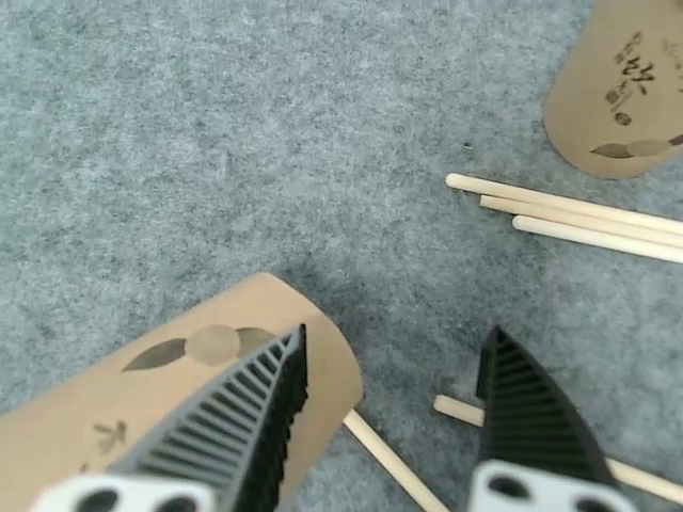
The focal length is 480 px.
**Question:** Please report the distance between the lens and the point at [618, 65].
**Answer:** 5.0 in

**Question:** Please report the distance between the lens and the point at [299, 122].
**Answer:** 6.9 in

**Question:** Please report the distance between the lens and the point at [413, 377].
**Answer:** 6.2 in

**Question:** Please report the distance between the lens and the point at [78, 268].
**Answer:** 6.5 in

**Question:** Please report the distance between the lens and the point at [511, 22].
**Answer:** 7.2 in

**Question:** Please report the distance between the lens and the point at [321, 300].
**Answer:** 6.4 in

